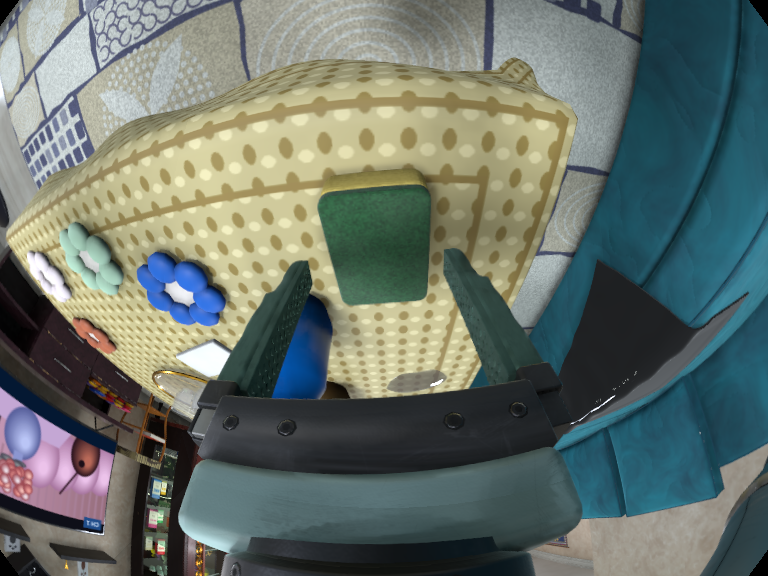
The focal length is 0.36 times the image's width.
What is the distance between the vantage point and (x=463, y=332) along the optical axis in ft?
1.002

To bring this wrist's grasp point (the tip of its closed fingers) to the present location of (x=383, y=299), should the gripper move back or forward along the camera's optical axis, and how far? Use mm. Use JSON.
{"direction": "forward", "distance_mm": 43}

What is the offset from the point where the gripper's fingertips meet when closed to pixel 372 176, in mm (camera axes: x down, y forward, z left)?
(-54, -8, 2)

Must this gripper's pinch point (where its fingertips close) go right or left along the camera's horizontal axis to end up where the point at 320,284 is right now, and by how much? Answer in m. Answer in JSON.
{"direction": "left", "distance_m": 0.051}

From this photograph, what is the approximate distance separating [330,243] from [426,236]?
5.9cm

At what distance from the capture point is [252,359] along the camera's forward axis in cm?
9.0

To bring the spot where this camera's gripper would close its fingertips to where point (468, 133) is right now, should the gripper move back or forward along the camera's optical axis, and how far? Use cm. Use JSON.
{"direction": "back", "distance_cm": 2.0}

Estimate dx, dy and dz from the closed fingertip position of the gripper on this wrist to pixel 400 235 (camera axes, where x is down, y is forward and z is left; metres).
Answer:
(-0.019, -0.001, -0.014)

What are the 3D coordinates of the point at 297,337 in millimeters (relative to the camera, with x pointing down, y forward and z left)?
(38, 207, 67)

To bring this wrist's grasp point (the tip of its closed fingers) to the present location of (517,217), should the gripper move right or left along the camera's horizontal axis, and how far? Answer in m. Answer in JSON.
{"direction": "right", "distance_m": 0.107}

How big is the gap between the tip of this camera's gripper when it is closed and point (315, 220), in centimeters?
6.2

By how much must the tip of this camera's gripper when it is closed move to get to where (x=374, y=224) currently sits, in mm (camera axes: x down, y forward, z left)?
(-24, -7, 1)

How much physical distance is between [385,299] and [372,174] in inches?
3.64

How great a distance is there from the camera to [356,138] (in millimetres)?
150

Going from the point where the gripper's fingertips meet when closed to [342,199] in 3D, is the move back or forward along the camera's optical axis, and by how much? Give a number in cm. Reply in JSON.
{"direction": "back", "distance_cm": 2.0}

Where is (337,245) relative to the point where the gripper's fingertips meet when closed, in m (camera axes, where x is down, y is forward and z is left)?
(-0.013, 0.003, 0.024)

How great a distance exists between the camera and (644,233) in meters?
0.445

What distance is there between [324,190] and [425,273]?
0.087m

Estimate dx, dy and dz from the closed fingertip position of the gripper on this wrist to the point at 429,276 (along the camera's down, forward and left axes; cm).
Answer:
(0.3, 7.0, -4.4)

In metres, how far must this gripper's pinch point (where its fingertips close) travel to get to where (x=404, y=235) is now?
0.025
